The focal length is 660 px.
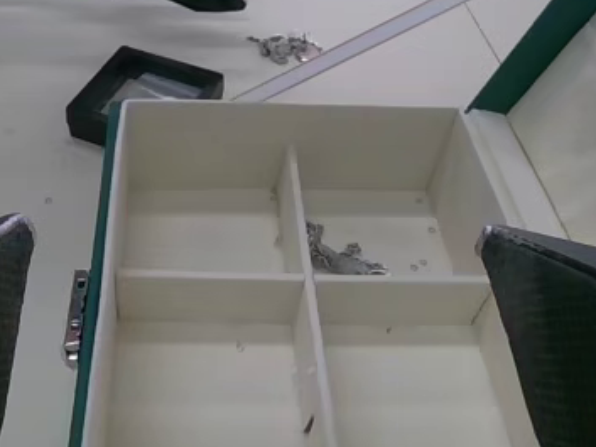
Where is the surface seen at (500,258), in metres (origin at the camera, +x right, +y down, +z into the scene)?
(0.029, 0.005, 0.100)

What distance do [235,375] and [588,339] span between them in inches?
7.99

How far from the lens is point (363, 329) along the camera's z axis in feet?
0.951

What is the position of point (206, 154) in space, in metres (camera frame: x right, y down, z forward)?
(-0.044, -0.033, 0.313)

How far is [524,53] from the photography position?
30.1 centimetres

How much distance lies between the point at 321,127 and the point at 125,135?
0.091m

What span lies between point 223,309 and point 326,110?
103 millimetres

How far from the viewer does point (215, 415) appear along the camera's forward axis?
0.258 meters

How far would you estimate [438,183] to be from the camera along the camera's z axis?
333mm

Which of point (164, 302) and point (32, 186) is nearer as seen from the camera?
point (164, 302)

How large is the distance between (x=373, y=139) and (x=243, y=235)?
77 mm

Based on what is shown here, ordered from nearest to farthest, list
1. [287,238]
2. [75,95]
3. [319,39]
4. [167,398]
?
1. [167,398]
2. [287,238]
3. [75,95]
4. [319,39]

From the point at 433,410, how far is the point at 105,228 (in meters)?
0.147

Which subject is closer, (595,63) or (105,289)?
(105,289)

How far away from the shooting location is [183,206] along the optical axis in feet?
1.054

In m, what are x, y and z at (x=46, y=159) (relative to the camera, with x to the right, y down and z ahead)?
(-0.135, -0.034, 0.339)

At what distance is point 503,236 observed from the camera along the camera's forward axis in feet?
0.325

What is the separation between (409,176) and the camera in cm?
33.7

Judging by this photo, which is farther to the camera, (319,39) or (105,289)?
(319,39)

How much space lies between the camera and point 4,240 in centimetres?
8.5

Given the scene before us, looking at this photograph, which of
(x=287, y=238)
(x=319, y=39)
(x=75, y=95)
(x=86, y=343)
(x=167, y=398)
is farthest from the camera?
(x=319, y=39)

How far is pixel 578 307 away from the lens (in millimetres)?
83

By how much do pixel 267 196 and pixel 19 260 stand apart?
24.1cm
